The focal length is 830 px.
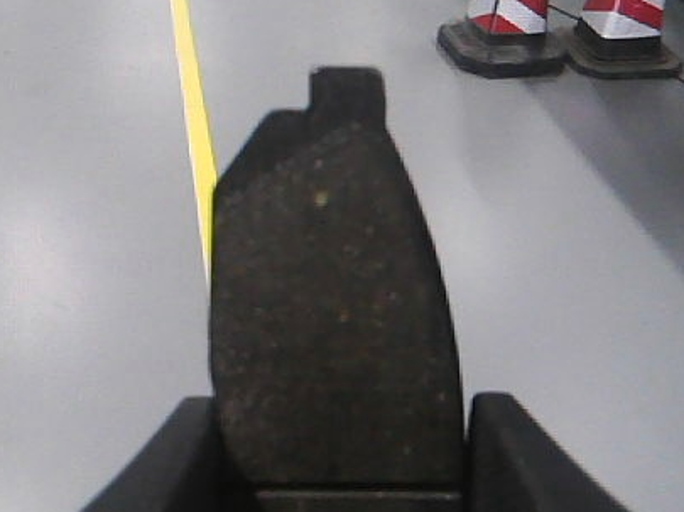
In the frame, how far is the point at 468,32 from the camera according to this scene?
271.8cm

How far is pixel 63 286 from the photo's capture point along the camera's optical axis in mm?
1673

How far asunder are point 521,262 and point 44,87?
55.81 inches

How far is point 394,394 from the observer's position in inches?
4.81

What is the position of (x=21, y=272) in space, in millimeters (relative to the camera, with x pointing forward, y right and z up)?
(1695, -649, -34)

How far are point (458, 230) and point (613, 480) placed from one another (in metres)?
0.72

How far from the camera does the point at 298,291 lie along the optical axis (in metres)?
0.12

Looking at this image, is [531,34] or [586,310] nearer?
[586,310]

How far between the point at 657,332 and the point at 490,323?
34.2 cm

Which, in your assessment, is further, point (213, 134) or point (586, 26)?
point (586, 26)

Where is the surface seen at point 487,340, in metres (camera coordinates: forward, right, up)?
(1.639, 0.285, -0.167)

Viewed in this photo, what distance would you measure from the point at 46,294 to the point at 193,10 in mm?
1546

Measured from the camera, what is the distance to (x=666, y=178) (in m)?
2.18

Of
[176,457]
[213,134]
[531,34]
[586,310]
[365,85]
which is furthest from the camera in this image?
[531,34]

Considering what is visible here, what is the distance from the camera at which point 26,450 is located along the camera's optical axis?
1.35 meters

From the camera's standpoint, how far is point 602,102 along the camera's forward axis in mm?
2519

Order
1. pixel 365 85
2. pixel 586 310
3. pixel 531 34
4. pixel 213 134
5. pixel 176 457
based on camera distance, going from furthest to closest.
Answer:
pixel 531 34 → pixel 213 134 → pixel 586 310 → pixel 365 85 → pixel 176 457

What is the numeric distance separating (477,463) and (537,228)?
1894mm

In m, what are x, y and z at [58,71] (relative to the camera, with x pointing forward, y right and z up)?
(2.432, -0.826, 0.536)

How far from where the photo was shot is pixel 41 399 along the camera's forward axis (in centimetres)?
143.4

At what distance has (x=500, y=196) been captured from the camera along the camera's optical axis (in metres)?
2.06

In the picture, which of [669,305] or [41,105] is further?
[41,105]

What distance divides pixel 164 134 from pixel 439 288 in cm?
212.6
